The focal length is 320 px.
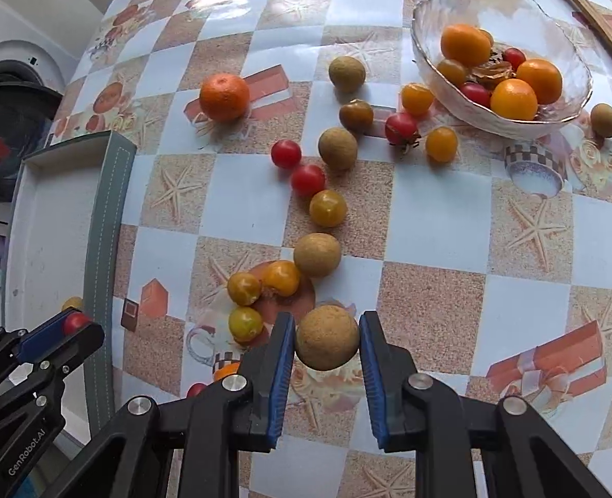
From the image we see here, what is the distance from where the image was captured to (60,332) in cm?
15.6

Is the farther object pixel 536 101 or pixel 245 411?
pixel 536 101

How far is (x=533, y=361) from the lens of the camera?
15.6 cm

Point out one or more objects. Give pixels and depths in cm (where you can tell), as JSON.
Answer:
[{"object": "brown longan", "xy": [326, 337], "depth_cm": 11.1}, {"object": "glass bowl", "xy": [436, 40]}]

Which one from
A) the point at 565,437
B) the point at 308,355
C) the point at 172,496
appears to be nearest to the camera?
the point at 308,355

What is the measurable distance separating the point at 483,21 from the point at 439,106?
0.09 meters

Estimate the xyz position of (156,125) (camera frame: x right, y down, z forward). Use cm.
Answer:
(-13.9, -11.2, 25.4)

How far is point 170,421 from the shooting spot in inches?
2.69

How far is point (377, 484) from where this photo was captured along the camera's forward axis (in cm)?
17.0

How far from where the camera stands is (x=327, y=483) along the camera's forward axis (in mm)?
179

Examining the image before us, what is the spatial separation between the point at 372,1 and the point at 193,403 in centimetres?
30.9

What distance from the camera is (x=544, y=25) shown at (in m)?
0.14

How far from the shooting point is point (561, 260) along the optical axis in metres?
0.16

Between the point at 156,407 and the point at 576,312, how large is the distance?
0.23 metres

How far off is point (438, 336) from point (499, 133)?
13.0 cm

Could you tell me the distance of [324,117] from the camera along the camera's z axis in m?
0.21

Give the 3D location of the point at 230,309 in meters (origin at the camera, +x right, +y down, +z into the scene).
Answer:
(-0.052, 0.041, 0.212)

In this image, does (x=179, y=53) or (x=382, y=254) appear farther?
(x=179, y=53)
